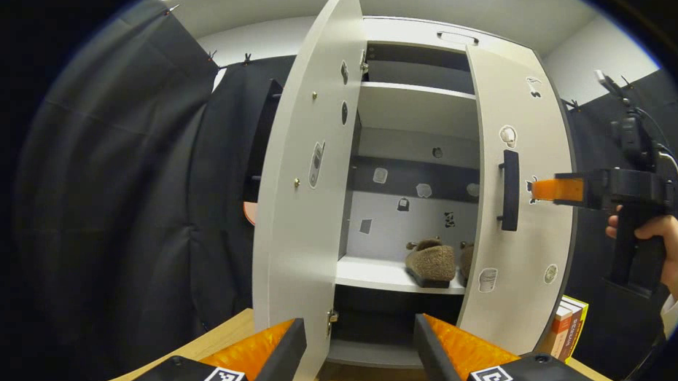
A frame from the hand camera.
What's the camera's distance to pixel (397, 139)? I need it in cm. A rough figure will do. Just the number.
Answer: 78
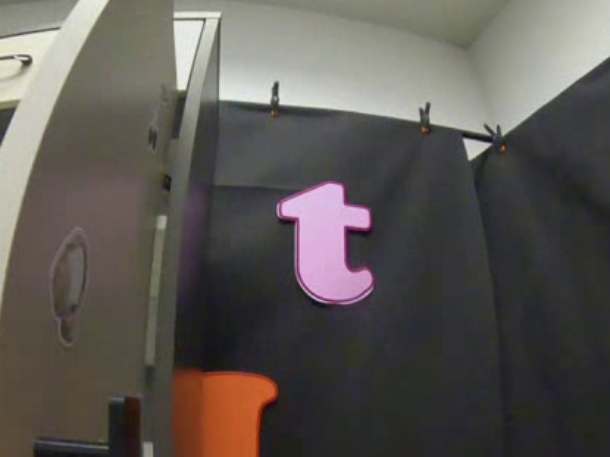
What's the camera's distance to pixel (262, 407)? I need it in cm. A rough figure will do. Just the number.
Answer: 74
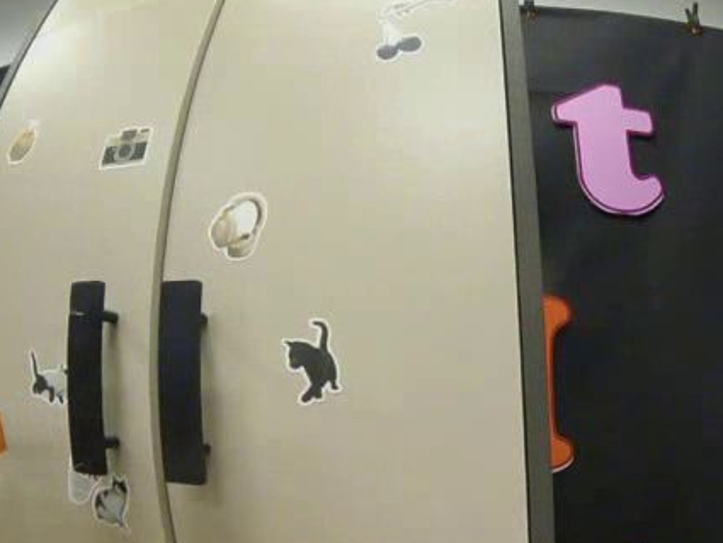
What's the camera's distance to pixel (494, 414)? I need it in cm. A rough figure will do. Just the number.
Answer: 33
